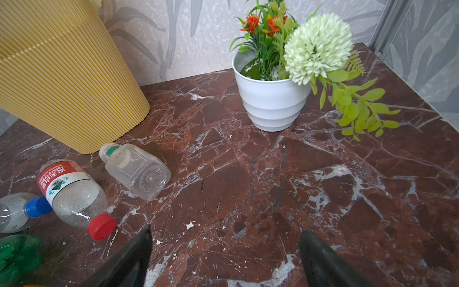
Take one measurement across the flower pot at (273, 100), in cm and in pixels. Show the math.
True span ~ 11.7 cm
Edge pixels: (236, 79), (299, 114)
Apparent span = sqrt((299 - 236)**2 + (114 - 79)**2) = 72 px
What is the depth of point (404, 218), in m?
0.194
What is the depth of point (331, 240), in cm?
19.6
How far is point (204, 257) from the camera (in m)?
0.214
